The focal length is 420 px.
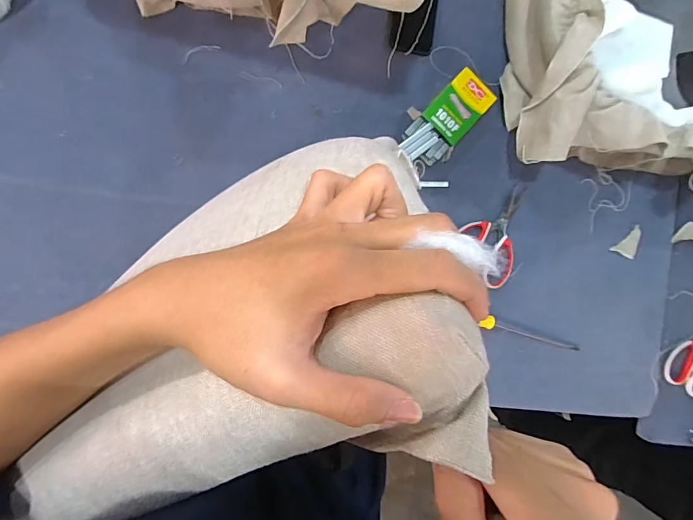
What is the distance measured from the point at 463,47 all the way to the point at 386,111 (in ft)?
0.617

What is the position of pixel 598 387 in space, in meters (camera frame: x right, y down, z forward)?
(0.457, 0.232, 0.807)

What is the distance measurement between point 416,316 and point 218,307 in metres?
0.089

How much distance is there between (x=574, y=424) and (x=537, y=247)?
591 millimetres

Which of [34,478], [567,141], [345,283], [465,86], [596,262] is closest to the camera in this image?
[345,283]

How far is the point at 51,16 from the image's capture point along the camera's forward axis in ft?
1.974

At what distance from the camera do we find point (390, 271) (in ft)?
0.623

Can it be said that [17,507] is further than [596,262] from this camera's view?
No

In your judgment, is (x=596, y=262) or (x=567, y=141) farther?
(x=596, y=262)

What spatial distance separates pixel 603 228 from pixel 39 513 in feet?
2.921

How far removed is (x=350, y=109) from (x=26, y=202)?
52.4 cm

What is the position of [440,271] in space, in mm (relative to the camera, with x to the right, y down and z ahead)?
(42, 5, 195)

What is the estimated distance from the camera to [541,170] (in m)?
0.771

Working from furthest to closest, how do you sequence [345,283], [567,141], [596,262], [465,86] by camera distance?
[596,262] → [465,86] → [567,141] → [345,283]

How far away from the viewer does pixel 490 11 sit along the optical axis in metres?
0.747

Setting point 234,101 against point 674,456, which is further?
point 674,456

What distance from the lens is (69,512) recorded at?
0.802 feet

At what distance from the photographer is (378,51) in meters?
0.691

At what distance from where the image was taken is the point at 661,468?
0.913 metres

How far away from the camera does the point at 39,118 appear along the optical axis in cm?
61.0

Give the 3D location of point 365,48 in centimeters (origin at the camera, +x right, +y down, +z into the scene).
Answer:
(3.0, -34.1, 68.8)

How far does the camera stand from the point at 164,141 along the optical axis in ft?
2.135

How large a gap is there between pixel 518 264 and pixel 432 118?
0.294m
